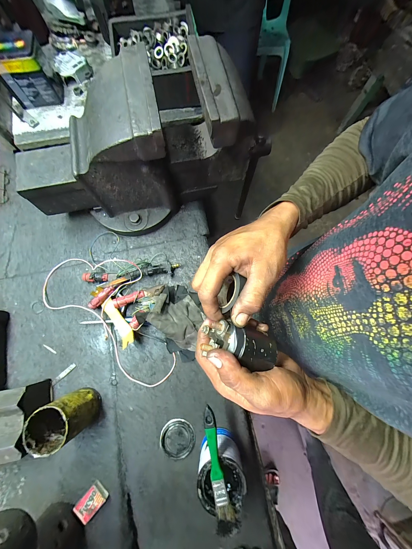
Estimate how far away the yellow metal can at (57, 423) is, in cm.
39.3
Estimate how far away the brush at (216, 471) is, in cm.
33.7
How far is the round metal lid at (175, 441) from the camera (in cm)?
44.0
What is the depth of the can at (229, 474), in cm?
38.9
